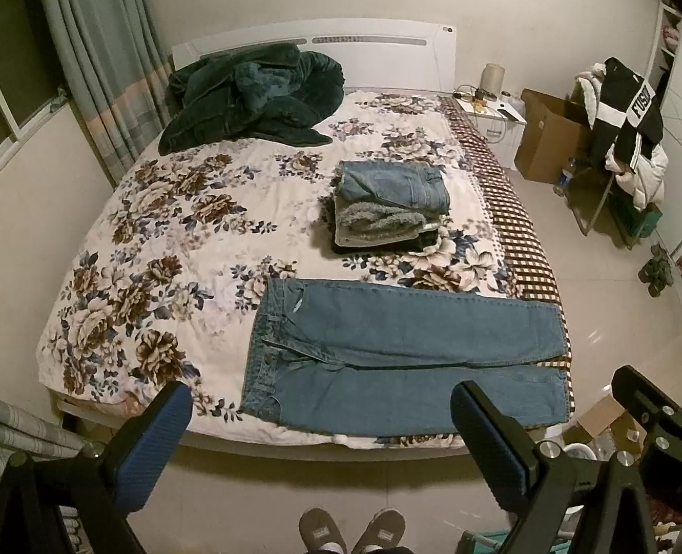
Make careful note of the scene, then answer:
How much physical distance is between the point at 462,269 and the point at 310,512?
0.99 m

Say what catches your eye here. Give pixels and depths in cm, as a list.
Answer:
- jeans (399, 352): 76.4 cm
- bed (77, 332): 78.9 cm
- green blanket (251, 96): 125.5 cm

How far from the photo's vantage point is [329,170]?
121.3 cm

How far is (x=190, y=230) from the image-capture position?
1030 millimetres

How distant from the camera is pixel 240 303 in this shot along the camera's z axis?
855 millimetres

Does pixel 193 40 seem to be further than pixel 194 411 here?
Yes

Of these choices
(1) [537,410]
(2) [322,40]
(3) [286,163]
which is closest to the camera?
(1) [537,410]

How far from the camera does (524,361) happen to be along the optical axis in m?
0.74

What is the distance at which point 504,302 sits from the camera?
81.9 cm

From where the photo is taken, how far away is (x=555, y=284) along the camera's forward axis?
2.874ft

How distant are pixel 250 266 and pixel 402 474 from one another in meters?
0.93

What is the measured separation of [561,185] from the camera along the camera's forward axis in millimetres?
1938

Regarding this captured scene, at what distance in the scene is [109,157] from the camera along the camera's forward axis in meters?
1.31

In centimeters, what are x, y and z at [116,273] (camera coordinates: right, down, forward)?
(-80.6, -2.3, 92.5)

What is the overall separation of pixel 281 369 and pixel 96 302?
727mm

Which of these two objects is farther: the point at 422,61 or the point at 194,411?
the point at 422,61

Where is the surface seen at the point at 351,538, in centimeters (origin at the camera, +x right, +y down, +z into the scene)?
(5.5, 94.1, 84.6)

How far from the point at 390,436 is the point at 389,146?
1.18 metres
